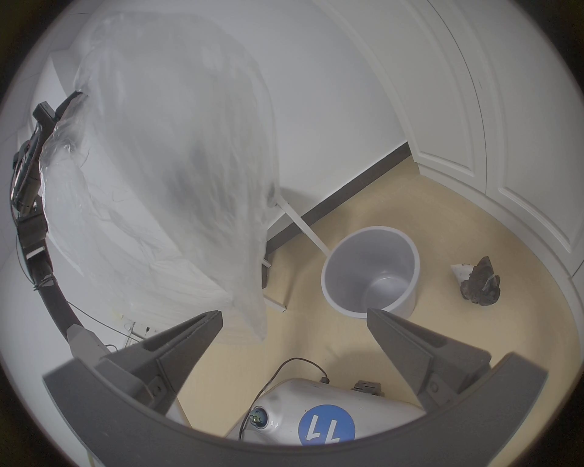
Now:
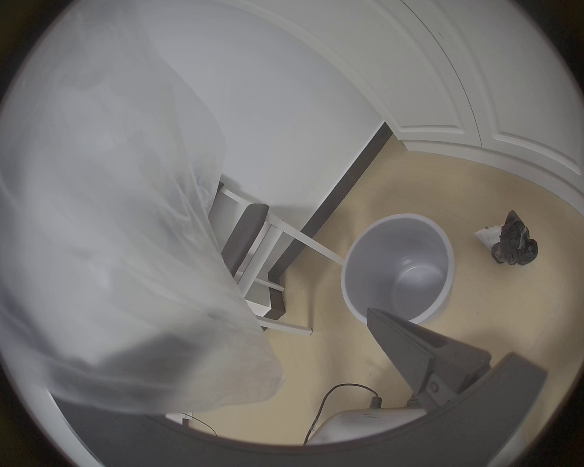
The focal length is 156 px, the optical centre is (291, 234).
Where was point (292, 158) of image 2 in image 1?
[312, 148]
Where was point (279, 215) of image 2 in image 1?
[286, 197]
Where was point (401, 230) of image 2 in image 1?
[385, 242]
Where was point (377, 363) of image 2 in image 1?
[335, 351]
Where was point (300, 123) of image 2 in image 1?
[329, 119]
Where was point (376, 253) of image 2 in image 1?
[358, 255]
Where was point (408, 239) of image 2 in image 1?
[389, 251]
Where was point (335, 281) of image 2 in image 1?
[318, 270]
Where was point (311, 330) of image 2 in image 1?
[285, 308]
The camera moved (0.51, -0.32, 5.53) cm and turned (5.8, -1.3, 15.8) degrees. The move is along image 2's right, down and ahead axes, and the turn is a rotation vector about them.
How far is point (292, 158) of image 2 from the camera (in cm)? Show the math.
In image 1: (312, 148)
Lens distortion: too large to triangulate
Depth by eye ≈ 74.3 cm
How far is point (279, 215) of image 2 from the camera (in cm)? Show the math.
In image 1: (286, 197)
Lens distortion: small
Corrected for the turn = (286, 197) rotated by (-5.8, 1.3, -15.8) degrees = (282, 215)
Shift in x = 282 − 279 = 3 px, too small to triangulate
Depth by eye ≈ 86.9 cm
